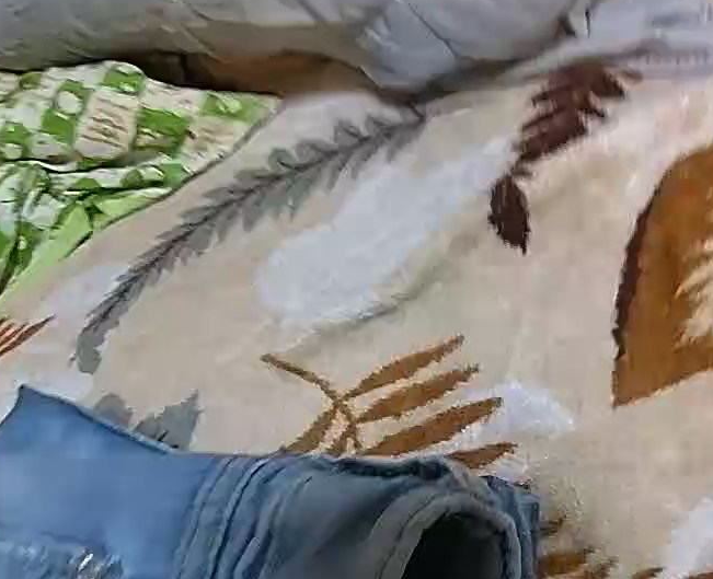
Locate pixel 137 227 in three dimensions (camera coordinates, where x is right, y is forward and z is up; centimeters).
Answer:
(-13.8, 41.5, 4.3)

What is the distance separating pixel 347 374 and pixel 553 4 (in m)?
0.21

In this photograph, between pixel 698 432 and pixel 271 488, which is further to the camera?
pixel 698 432

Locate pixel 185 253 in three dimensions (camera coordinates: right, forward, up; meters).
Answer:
(-0.094, 0.370, 0.022)

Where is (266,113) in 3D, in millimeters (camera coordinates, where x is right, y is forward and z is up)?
(-56, 431, 117)

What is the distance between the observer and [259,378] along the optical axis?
0.941ft

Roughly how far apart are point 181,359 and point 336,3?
201 millimetres

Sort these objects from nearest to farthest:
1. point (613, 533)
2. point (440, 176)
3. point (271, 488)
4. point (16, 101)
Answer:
1. point (271, 488)
2. point (613, 533)
3. point (440, 176)
4. point (16, 101)

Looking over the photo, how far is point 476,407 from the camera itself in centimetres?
23.8

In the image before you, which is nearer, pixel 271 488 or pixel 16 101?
pixel 271 488

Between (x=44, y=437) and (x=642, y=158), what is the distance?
26.9 cm

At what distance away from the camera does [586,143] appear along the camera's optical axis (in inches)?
11.48

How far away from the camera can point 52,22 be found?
409 millimetres

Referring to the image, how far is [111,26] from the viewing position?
0.40 meters

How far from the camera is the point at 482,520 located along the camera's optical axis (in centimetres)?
14.8

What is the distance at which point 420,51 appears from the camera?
0.34 m

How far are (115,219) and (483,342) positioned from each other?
28.0 centimetres

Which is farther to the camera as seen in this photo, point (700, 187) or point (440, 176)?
point (440, 176)

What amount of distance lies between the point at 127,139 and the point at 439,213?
9.18 inches

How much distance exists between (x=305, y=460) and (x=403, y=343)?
109 millimetres

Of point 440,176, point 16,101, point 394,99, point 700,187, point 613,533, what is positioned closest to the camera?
point 613,533

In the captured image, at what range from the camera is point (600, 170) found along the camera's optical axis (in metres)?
0.28

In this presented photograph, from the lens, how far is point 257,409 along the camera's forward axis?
275 mm
